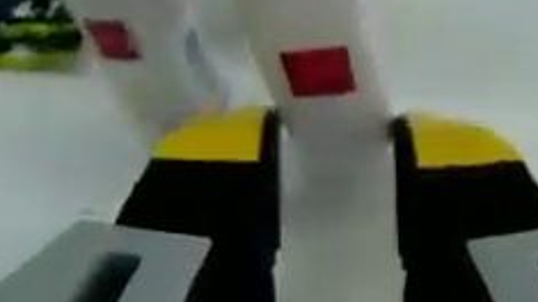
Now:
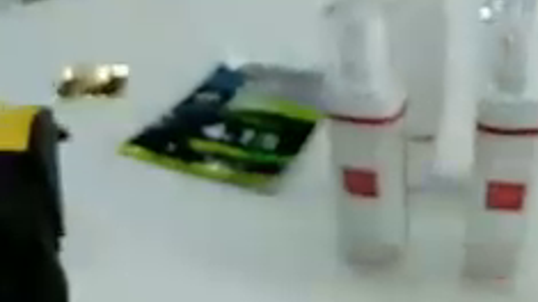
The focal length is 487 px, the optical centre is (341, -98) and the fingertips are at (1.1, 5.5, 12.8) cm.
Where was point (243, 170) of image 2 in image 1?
[49, 49]
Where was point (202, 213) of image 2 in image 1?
[8, 112]
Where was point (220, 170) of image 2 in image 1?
[26, 55]
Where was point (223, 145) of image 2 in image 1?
[29, 24]
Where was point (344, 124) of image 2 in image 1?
out of view
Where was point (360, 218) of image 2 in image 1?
[135, 89]
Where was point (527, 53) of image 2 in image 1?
out of view
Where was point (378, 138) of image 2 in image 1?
out of view
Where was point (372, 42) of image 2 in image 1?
out of view
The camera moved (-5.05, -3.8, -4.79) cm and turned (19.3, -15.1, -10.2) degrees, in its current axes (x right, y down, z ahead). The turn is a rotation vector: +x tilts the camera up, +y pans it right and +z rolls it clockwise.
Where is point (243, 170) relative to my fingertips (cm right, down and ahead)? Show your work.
In image 1: (49, 49)
Lens distortion: too large to triangulate
Depth by eye ~ 25.3 cm
Right of the camera ~ -5.8 cm
Down from the camera ~ 15.9 cm
Offset = (right, down, depth) - fingertips = (-5.8, 15.9, 25.3) - (1.1, 5.5, 12.8) = (-6.9, 10.4, 12.5) cm
Between the fingers? no
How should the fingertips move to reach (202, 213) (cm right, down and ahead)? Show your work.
In image 1: (8, 112)
Lens distortion: too large to triangulate
Depth by eye ~ 21.8 cm
Right of the camera ~ -7.6 cm
Down from the camera ~ 17.0 cm
Offset = (right, down, depth) - fingertips = (-7.6, 17.0, 21.8) - (1.1, 5.5, 12.8) = (-8.7, 11.5, 9.0) cm
Between the fingers? no
